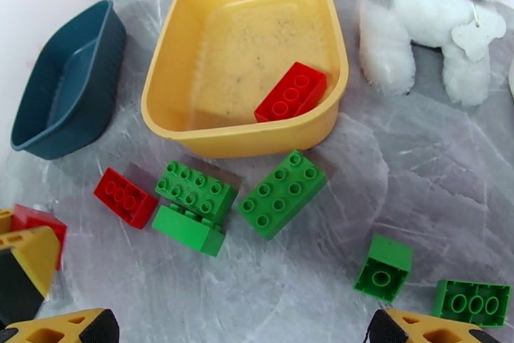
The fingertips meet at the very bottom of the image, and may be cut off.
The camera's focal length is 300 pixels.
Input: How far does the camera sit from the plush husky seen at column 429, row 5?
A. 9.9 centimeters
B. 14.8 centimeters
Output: B. 14.8 centimeters
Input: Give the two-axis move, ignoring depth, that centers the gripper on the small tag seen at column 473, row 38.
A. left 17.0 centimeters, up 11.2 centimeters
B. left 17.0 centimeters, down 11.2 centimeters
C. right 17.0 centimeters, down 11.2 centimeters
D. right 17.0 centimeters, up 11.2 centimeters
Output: D. right 17.0 centimeters, up 11.2 centimeters
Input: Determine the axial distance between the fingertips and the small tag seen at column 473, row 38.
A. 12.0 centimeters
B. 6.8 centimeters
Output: A. 12.0 centimeters
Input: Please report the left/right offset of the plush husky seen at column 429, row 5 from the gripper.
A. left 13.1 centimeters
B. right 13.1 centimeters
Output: B. right 13.1 centimeters
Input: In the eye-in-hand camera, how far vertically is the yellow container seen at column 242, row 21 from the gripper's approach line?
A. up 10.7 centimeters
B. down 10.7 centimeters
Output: A. up 10.7 centimeters
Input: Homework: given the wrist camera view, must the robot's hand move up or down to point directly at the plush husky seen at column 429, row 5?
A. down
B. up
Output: B. up
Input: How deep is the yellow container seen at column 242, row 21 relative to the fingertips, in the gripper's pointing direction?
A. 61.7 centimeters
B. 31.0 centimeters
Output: B. 31.0 centimeters
